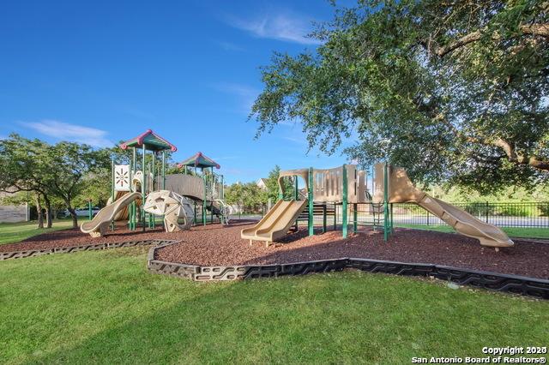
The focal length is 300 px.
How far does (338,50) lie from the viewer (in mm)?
6215

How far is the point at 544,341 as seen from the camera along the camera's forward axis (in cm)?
307

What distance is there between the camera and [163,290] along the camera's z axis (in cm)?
492

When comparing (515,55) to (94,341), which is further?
(515,55)

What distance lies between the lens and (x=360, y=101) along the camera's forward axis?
282 inches

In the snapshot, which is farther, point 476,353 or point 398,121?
point 398,121

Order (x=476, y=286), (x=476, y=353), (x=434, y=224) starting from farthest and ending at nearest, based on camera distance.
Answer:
(x=434, y=224), (x=476, y=286), (x=476, y=353)

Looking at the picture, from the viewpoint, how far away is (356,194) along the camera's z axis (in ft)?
29.3

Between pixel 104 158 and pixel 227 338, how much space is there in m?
20.0

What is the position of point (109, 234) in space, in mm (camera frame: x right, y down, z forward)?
(-6951, 2184, 12625)

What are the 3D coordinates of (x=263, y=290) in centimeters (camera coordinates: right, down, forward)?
(-17, 172, 475)

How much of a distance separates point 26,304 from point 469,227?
8760mm

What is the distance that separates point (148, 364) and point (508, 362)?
3323mm

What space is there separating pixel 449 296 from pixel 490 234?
354cm

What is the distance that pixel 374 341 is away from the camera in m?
3.11

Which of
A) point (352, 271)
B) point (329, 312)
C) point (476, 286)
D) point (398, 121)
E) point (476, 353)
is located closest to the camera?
point (476, 353)

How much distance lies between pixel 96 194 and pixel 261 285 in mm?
26271

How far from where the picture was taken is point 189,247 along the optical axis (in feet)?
27.7

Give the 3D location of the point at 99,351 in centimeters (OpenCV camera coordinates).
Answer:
(-178, 172, 304)

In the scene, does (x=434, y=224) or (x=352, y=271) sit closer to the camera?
(x=352, y=271)

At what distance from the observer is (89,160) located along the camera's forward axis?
19016 mm

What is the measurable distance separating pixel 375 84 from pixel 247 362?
5.09 metres

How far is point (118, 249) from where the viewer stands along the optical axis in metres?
9.36
